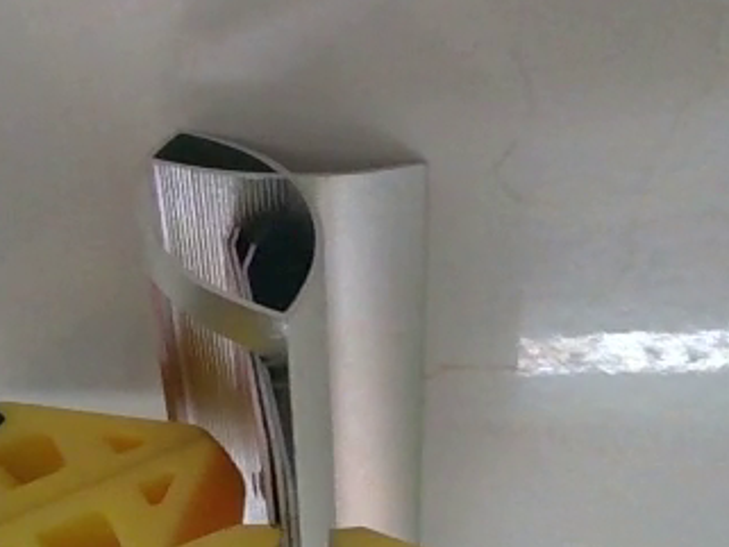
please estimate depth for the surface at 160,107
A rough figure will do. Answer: 0.15m.
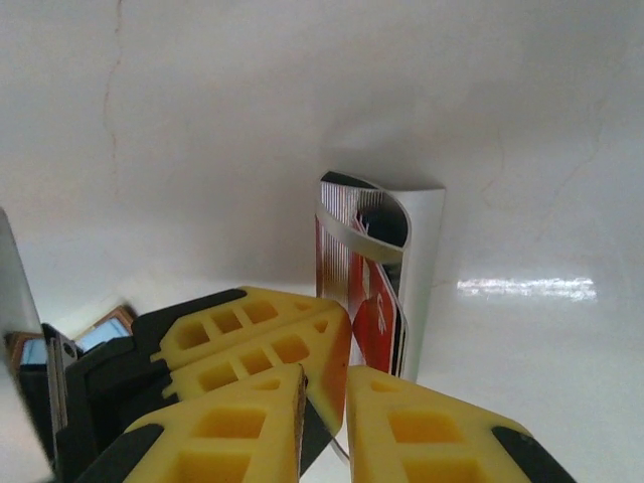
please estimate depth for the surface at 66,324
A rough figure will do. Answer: 0.32m.
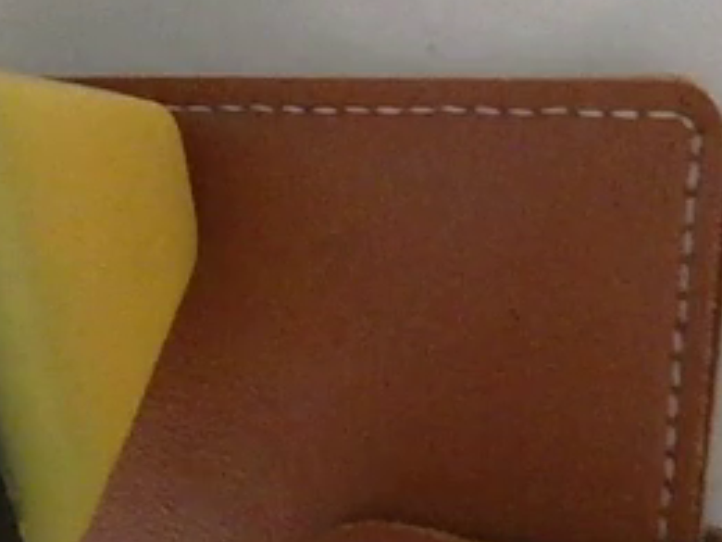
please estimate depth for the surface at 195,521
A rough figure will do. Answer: 0.11m.
